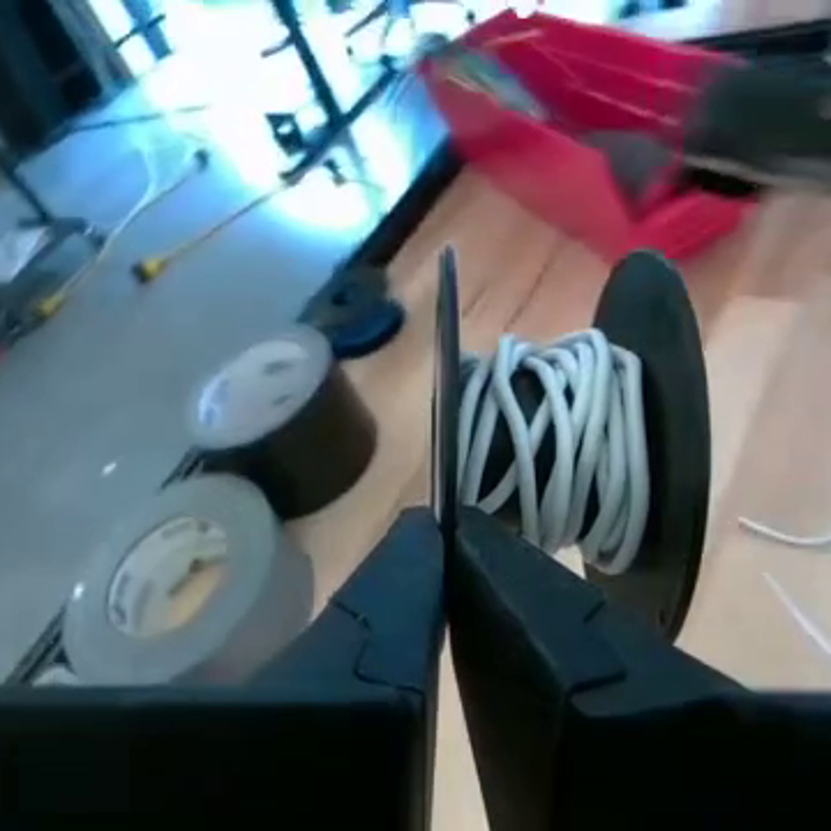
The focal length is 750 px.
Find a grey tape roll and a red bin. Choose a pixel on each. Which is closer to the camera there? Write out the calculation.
Grey tape roll: at (178, 562), depth ≈ 45.6 cm
Red bin: at (615, 81), depth ≈ 60.4 cm
Depths: 45.6 < 60.4
Answer: grey tape roll
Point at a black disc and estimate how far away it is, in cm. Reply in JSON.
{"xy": [645, 322], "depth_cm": 13.6}
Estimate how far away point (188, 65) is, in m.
4.151
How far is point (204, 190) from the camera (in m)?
3.288
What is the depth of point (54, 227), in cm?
332.0
